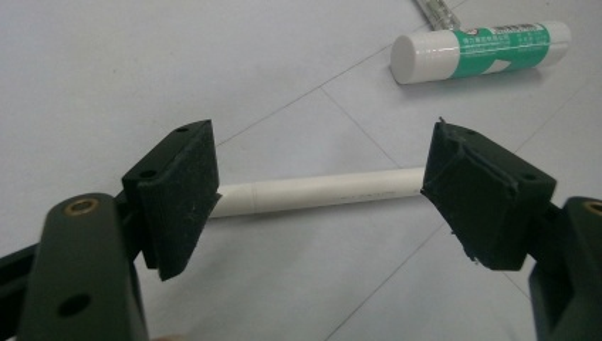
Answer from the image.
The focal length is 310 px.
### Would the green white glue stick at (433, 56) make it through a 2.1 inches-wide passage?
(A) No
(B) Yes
B

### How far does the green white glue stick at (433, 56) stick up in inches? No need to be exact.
1 inch

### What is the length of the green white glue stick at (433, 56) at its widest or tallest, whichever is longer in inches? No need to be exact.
4 inches

